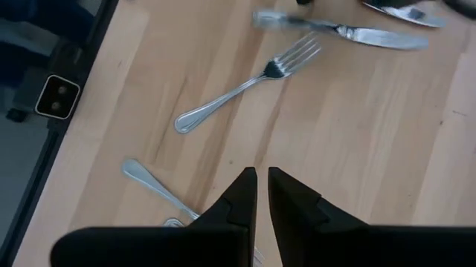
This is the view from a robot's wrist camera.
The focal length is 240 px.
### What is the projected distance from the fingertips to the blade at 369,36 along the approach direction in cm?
22.0cm ahead.

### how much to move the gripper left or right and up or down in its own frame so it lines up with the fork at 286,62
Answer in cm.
Aligning the claw with the fork at 286,62 in the tool frame takes 4.7cm to the right and 3.5cm up.

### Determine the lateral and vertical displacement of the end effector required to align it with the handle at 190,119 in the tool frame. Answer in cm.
In the gripper's own frame, pointing the fingers straight at the handle at 190,119 calls for a shift of 6.7cm to the left and 2.6cm down.

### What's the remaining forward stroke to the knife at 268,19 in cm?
Roughly 22.8cm.

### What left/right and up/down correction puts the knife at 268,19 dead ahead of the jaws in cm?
Jog 2.6cm to the right and 8.5cm up.

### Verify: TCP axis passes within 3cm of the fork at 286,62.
No

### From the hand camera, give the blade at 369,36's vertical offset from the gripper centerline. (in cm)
That's 6.6cm up, gripper frame.

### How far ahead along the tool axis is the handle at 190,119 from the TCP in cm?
Approx. 17.4cm.

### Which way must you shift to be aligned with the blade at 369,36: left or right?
right

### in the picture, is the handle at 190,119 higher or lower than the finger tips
In the picture, the handle at 190,119 appears higher than the finger tips.

